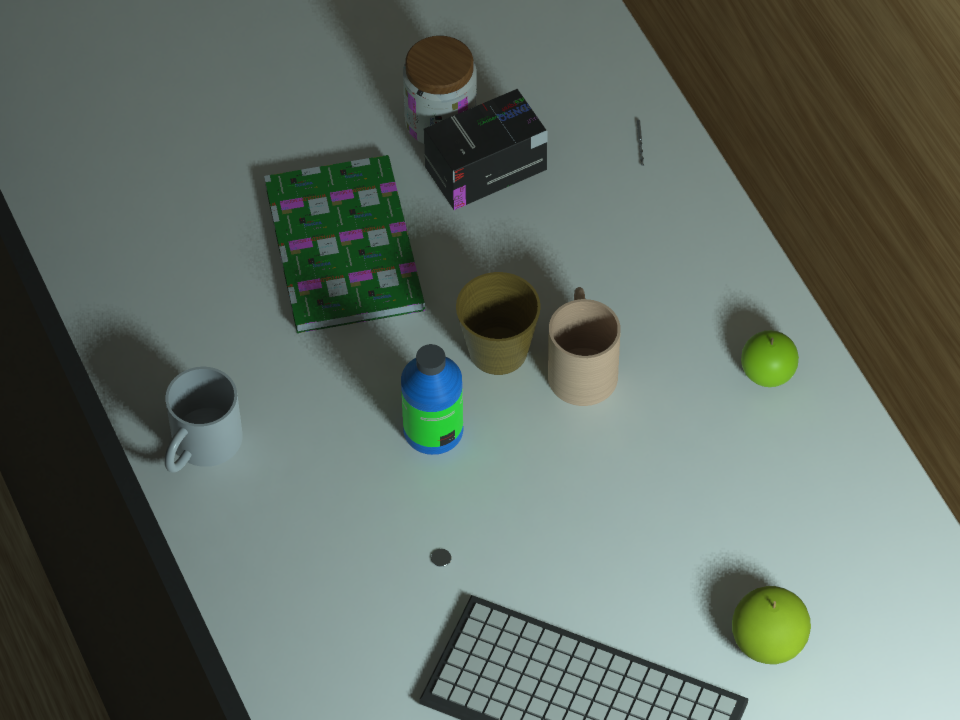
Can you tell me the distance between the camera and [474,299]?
327.6 cm

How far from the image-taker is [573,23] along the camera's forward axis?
11.691 feet

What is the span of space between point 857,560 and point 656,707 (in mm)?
278

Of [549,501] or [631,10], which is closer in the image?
[549,501]

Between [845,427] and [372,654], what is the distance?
0.564 m

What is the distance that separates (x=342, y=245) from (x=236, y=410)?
0.272 meters

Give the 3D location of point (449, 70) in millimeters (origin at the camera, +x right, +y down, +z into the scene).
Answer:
(-34, -319, 3386)

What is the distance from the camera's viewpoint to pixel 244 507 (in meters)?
3.201

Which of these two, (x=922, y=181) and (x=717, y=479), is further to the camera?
(x=922, y=181)

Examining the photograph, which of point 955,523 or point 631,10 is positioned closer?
point 955,523

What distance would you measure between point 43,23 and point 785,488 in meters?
1.044

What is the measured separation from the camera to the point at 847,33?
367.8 cm

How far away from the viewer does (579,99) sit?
350.1 cm

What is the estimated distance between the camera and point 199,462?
3.223 metres

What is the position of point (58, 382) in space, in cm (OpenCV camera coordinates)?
(-42.8, 2.3, 312.1)

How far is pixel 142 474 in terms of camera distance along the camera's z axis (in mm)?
3224

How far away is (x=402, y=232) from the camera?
337.7cm
